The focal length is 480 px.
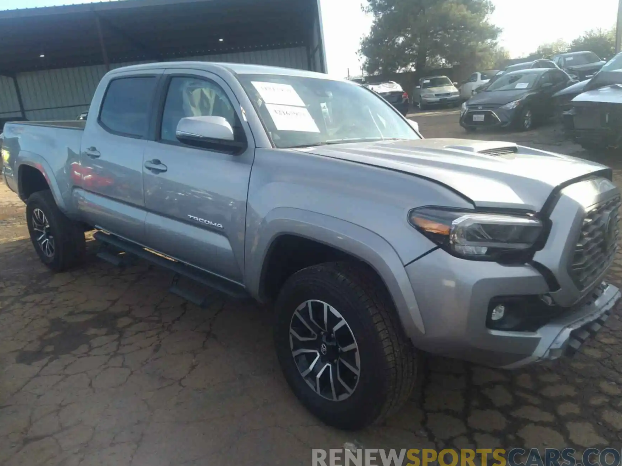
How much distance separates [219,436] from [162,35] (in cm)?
1906

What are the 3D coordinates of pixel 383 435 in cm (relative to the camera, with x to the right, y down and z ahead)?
(36, 101, 242)

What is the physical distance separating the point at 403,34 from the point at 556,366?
35259mm

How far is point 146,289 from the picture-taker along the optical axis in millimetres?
4412

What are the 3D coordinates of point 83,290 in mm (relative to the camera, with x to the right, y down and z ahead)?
(-2054, 523, 4416)

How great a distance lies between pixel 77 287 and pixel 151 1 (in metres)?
11.0

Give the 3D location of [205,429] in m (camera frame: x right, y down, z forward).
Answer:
(-0.54, 1.01, 2.50)

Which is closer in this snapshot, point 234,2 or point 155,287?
point 155,287

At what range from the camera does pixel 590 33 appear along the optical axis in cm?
3420

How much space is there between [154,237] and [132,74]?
139cm

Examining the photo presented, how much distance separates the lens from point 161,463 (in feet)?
7.50

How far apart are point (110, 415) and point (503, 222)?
2.25 meters

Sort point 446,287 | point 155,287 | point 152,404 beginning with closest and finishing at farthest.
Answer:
point 446,287, point 152,404, point 155,287

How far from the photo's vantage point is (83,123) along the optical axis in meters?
4.42

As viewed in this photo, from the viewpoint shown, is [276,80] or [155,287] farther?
[155,287]

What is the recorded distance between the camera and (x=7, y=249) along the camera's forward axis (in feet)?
19.2

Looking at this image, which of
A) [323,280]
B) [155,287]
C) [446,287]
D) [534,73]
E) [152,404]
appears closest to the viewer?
[446,287]

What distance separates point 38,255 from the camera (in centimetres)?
513

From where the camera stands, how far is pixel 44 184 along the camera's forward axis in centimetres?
497

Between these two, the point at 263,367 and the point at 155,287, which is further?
the point at 155,287

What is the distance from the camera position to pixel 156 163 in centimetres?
328

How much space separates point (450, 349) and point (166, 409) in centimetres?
159

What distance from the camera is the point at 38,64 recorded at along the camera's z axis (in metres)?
23.2
